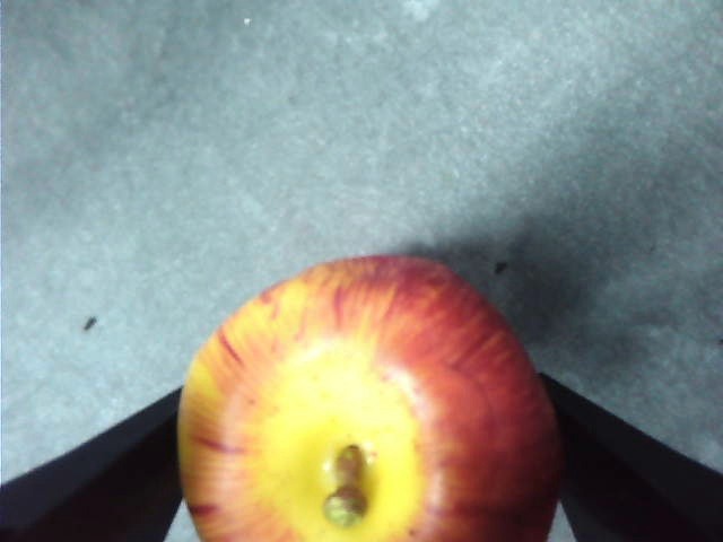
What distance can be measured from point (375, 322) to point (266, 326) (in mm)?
19

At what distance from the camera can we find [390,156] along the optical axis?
142 mm

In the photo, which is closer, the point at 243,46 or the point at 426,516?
the point at 426,516

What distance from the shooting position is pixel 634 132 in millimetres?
134

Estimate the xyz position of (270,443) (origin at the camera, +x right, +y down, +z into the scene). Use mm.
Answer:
(-16, 27, 80)

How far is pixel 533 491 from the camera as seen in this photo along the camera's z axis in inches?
3.08

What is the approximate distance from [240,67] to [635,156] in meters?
0.112

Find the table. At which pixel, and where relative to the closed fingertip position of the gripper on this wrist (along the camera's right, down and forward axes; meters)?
(284, 136), offset (-0.026, -0.068, 0.023)

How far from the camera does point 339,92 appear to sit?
0.145 metres

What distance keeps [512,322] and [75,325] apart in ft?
0.415

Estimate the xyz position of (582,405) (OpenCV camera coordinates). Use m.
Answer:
(0.042, 0.027, 0.102)

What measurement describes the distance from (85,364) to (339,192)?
90 millimetres

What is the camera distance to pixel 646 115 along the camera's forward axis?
134 mm

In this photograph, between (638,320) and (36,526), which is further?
(638,320)

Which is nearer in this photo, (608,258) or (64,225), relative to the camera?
(608,258)

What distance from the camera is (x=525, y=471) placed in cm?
7.7

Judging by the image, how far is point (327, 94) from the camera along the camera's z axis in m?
0.145

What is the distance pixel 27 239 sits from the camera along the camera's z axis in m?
0.155
